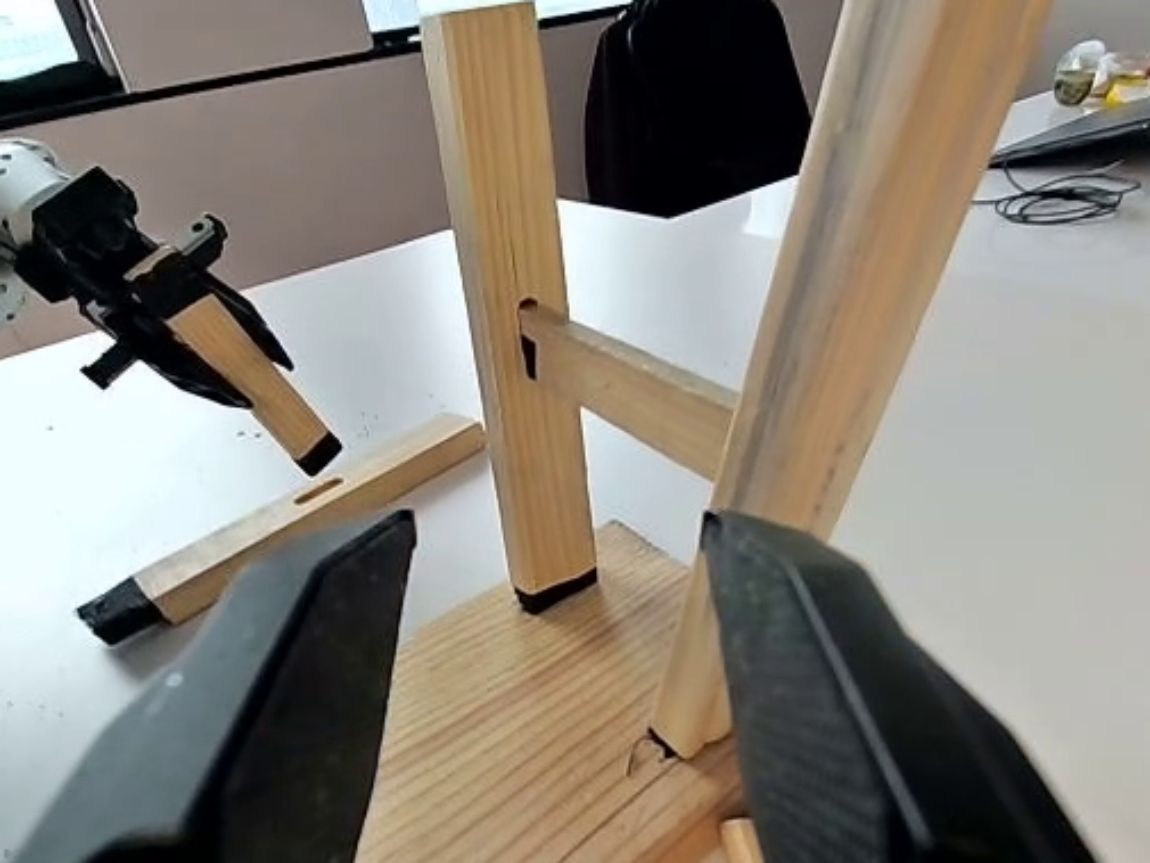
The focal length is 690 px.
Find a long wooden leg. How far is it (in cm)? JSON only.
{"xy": [483, 55], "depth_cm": 20.1}
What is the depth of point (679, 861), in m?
0.21
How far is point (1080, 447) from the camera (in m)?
0.35
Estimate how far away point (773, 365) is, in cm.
14.2
